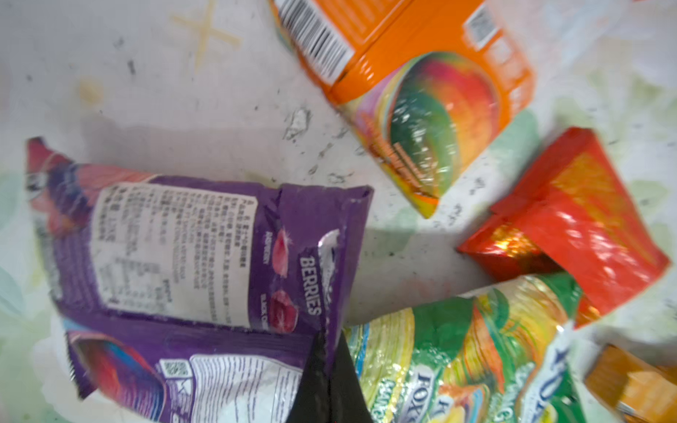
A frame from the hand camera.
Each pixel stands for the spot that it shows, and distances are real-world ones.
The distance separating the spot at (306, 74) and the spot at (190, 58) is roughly 57 millimeters.
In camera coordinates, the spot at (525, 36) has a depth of 101 millimeters.
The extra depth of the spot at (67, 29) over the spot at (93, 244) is 28 millimeters.
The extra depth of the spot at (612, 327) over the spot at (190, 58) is 55 millimeters.
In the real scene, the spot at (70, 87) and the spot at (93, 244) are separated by 89 millimeters, point to point.
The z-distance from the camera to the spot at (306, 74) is 124 millimeters.
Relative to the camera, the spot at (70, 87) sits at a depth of 115 millimeters.
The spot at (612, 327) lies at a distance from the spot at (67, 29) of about 350 millimeters.
